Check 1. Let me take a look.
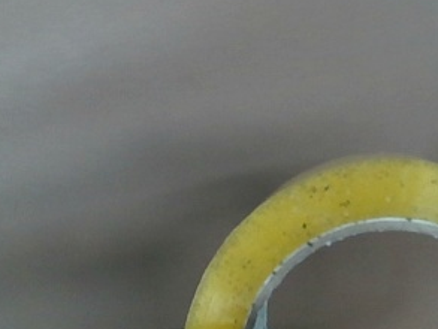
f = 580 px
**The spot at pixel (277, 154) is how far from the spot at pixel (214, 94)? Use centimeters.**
4.9

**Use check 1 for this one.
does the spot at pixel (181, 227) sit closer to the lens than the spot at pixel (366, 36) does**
no

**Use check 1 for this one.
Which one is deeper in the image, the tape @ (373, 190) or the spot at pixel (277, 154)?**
spot at pixel (277, 154)

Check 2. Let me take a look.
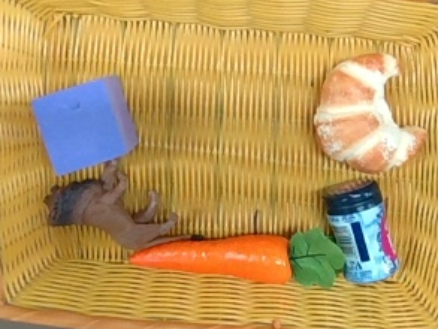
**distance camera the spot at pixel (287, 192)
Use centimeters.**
50.5

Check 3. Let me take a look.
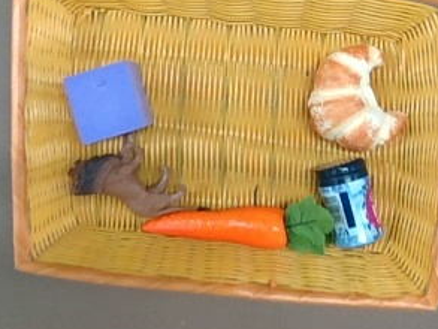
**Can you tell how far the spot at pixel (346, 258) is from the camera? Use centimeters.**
56.4

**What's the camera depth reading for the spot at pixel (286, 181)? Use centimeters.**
57.0

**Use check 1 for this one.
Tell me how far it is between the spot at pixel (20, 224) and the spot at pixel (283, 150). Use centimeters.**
18.3

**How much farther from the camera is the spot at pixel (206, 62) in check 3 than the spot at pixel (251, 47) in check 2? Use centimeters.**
7.7

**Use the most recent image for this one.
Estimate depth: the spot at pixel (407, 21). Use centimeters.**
51.4

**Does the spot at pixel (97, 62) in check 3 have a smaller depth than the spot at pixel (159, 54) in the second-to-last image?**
no

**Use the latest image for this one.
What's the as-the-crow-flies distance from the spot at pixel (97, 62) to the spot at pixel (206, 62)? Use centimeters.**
10.7

